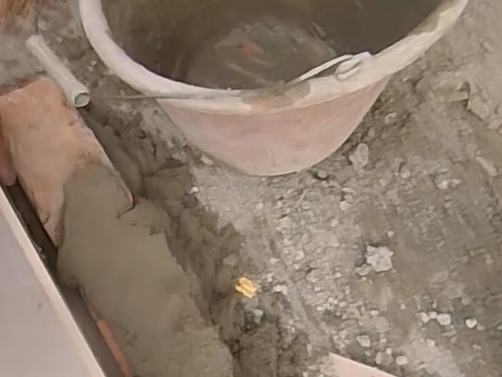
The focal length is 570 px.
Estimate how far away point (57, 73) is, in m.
0.41
